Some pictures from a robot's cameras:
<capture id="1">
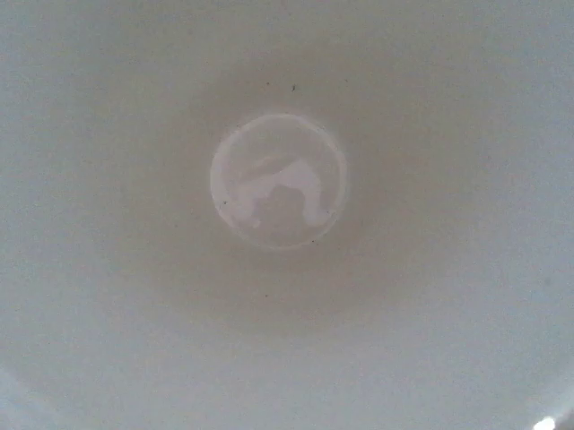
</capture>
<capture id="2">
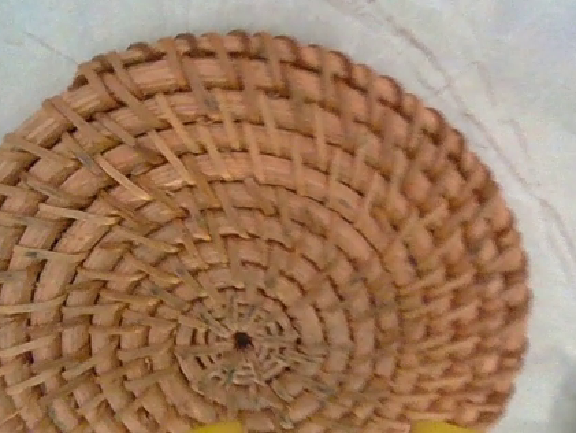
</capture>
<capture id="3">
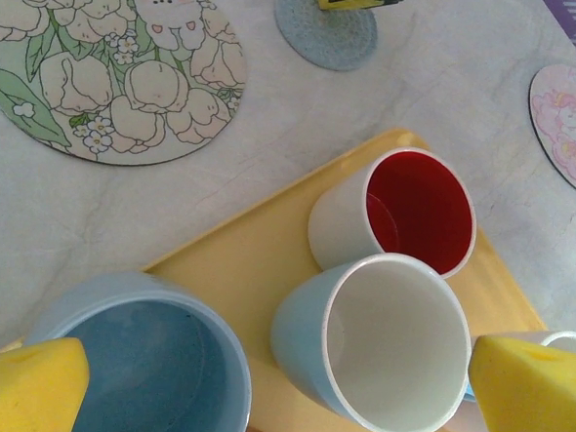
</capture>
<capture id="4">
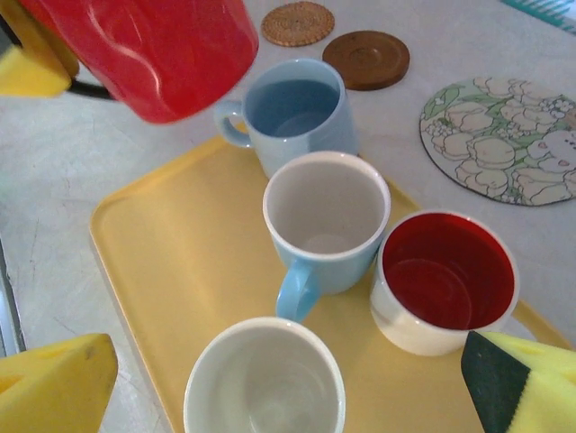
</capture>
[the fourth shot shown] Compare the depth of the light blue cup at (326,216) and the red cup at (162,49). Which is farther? the light blue cup
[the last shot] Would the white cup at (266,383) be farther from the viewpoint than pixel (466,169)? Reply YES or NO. NO
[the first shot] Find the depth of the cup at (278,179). ~5.9 inches
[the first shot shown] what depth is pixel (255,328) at ~5.4 inches
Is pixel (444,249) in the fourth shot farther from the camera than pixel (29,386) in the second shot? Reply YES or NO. YES
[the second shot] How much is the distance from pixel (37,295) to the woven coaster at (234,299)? ~1.3 inches
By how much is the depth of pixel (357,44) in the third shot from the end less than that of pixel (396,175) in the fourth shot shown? 10.8 inches
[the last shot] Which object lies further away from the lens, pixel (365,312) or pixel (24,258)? pixel (24,258)
